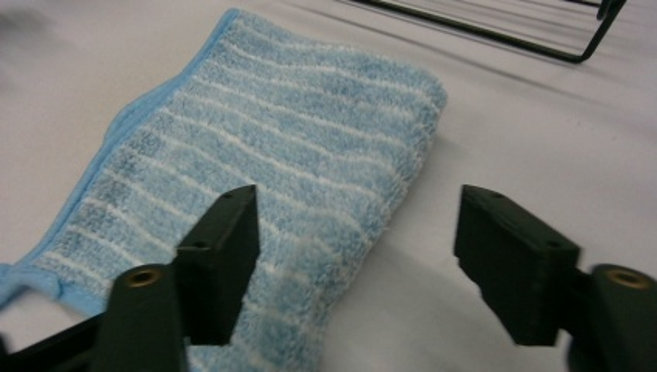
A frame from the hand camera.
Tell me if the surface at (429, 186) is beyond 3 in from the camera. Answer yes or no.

Yes.

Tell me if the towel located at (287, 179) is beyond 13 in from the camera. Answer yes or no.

No.

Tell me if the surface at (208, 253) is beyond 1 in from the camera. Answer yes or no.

Yes.

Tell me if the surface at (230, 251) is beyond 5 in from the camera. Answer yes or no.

No.

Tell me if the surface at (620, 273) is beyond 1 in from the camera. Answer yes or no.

Yes.

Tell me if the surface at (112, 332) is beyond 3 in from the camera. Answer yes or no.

No.

